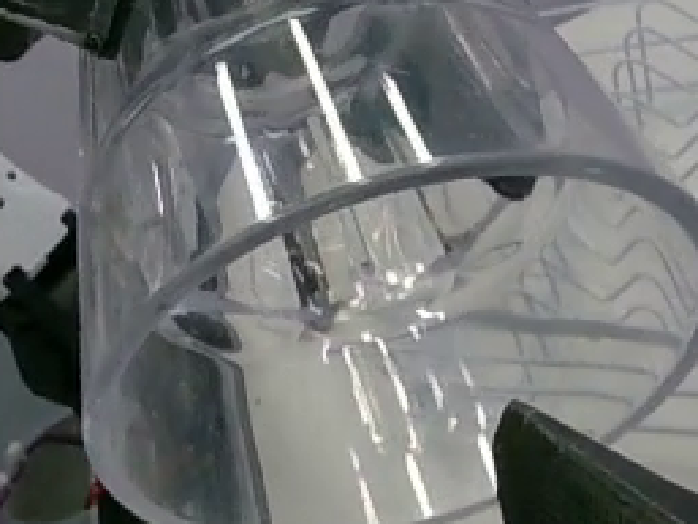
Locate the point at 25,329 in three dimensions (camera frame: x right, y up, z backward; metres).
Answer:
(-0.173, -0.037, -0.556)

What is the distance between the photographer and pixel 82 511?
2.025 feet

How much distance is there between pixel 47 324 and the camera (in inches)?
21.71

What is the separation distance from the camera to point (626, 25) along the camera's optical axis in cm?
79.0

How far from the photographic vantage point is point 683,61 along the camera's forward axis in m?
0.730

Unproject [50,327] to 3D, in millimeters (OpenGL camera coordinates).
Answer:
(-158, -35, -553)

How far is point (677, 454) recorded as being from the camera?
508 millimetres

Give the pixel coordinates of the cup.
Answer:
(381,194)

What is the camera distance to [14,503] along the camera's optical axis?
2.101ft

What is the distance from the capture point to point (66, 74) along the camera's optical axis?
32.62 inches

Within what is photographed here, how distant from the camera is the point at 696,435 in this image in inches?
20.14
